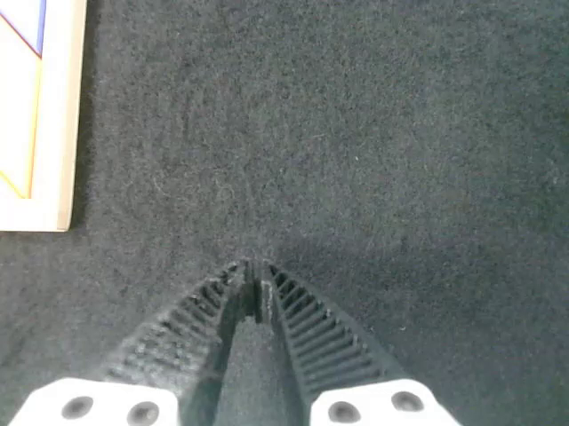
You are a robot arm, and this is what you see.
What's the distance to the point at <371, 271> from the camera position? Use centimetres. Number only. Answer: 13.4
For this image, determine the depth of the point at <147, 291>. Use centimetres. Number only. Answer: 13.9
Depth to the point at <506, 82>, please. Use centimetres. Number only. Answer: 13.6
So how far away from us is the point at <228, 46> in this picture? Use centimetres. Number only. Answer: 14.3
Let me check the distance from the point at <455, 119> to the point at <131, 120>. Use centimetres. Number only. Answer: 11.2
